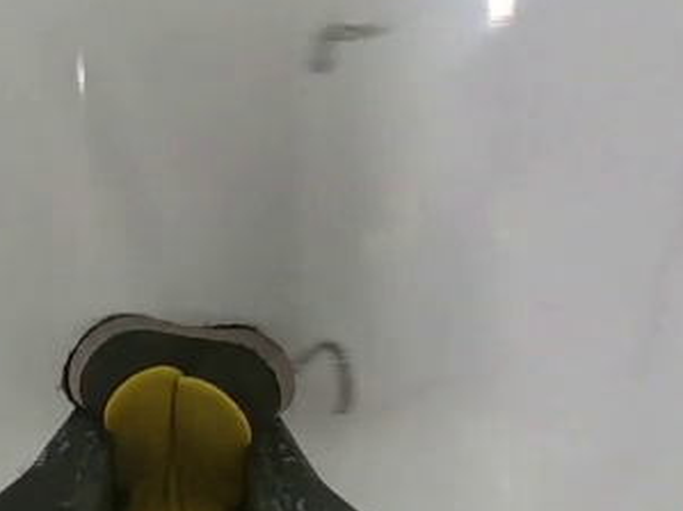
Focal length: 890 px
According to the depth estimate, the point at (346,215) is 138 mm from the camera.
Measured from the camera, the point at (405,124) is 132 mm away.
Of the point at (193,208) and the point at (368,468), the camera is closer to the point at (193,208).
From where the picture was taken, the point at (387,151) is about 134 mm away.
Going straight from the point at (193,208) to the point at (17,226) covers 26 mm.
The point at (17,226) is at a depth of 127 mm.
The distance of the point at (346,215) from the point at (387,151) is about 11 mm.
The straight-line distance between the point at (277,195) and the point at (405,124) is 21 mm.
